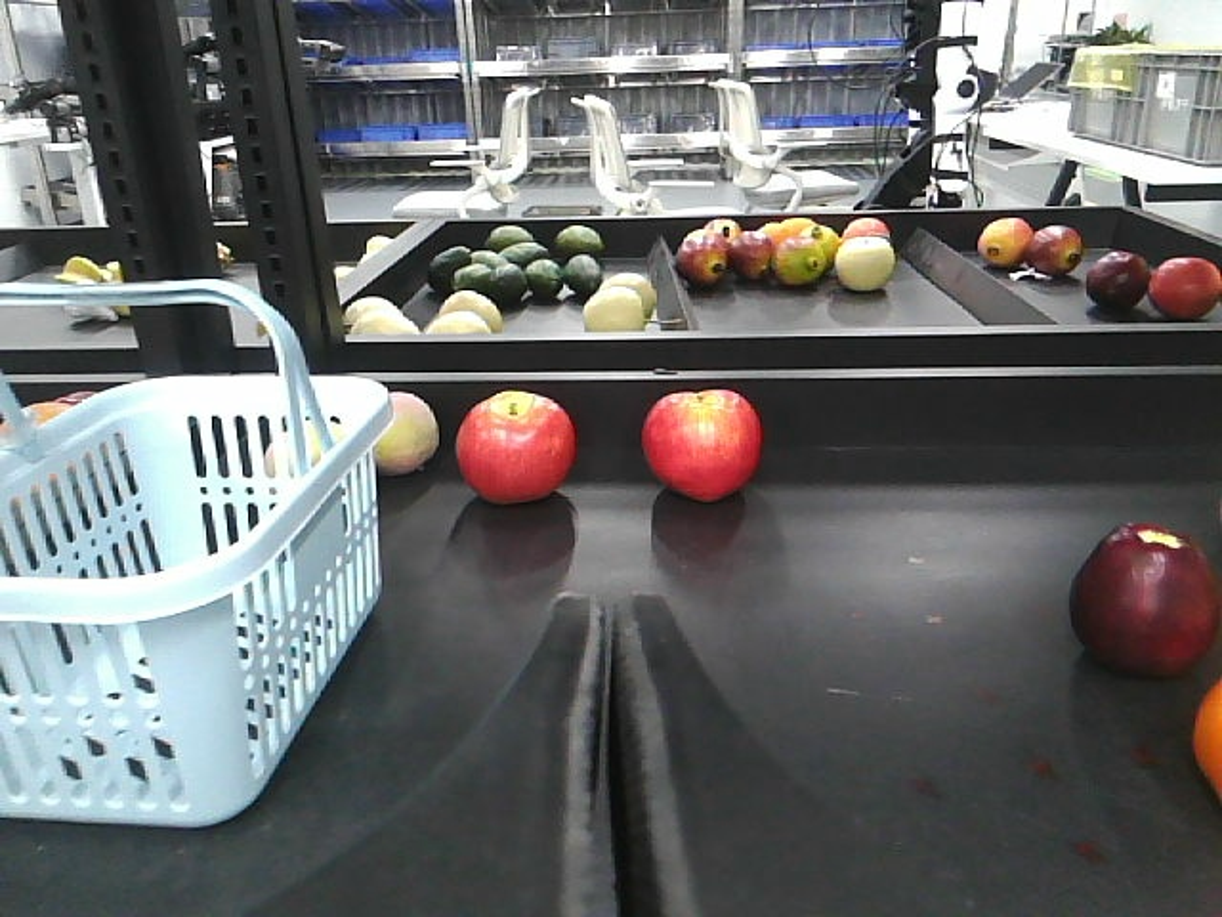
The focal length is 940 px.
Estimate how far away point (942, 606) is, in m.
0.630
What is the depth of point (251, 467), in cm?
67.1
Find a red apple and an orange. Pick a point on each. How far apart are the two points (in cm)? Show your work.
Red apple: pixel (516, 444), depth: about 75.1 cm
Orange: pixel (1207, 734), depth: about 45.6 cm
Difference in the image plane: about 38.4 cm
Depth difference = 75.1 - 45.6 = 29.5 cm
Total distance = sqrt(difference in the image plane^2 + depth difference^2) = sqrt(38.4^2 + 29.5^2) = 48.4 cm
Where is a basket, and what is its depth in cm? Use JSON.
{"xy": [188, 583], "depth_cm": 39.2}
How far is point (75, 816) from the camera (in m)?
0.465
